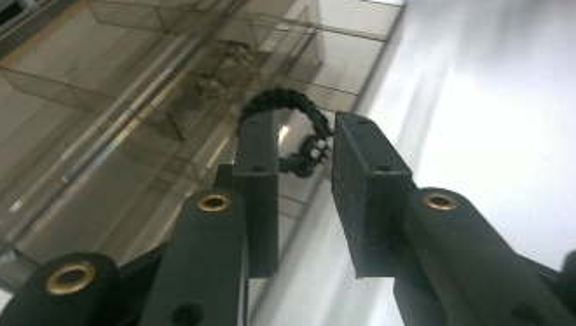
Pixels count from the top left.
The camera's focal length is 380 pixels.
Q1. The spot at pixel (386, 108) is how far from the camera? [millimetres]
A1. 264 millimetres.

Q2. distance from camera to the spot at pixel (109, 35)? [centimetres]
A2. 25.1 centimetres.

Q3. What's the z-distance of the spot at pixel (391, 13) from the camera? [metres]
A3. 0.235 metres.

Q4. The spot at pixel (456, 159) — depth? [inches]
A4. 9.0 inches.

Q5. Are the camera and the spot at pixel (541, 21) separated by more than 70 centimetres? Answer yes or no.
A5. No.

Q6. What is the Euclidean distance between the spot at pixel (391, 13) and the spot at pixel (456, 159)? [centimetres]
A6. 9.9 centimetres.

